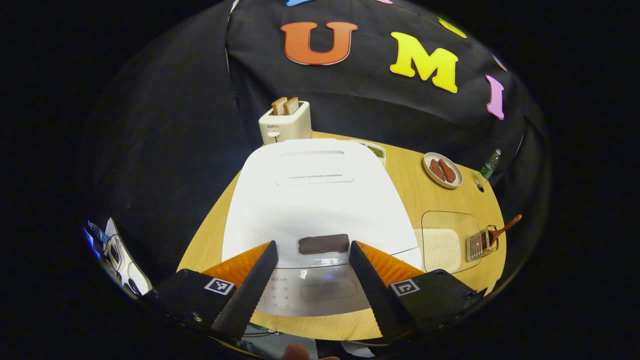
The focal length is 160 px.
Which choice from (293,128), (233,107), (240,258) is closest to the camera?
(240,258)

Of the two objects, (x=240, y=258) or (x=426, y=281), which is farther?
(x=240, y=258)

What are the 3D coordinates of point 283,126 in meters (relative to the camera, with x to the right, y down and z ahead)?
(-0.097, -0.170, 0.392)

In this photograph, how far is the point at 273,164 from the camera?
224 millimetres

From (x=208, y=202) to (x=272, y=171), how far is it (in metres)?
0.709

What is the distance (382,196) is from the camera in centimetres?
18.7

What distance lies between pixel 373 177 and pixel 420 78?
61.0 centimetres

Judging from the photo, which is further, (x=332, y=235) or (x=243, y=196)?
(x=243, y=196)

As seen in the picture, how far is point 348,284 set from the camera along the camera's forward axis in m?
0.121

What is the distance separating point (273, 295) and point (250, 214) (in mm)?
105

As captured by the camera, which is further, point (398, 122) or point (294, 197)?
point (398, 122)

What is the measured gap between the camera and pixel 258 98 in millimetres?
592

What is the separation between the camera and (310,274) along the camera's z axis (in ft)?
0.421

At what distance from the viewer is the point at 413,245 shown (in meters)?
0.140

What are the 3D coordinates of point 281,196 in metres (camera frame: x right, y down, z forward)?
(-0.046, 0.018, 0.186)

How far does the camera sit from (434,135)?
57.8 cm

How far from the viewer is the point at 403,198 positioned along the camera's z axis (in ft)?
1.294

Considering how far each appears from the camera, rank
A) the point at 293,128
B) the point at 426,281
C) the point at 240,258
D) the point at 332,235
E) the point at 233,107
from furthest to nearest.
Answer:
the point at 233,107 → the point at 293,128 → the point at 332,235 → the point at 240,258 → the point at 426,281

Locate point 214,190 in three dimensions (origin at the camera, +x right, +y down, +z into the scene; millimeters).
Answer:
(-540, 44, 693)

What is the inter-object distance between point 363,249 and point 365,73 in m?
0.659

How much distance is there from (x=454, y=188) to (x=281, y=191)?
22.25 inches

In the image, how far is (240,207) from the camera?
0.568 ft

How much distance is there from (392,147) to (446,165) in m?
0.240
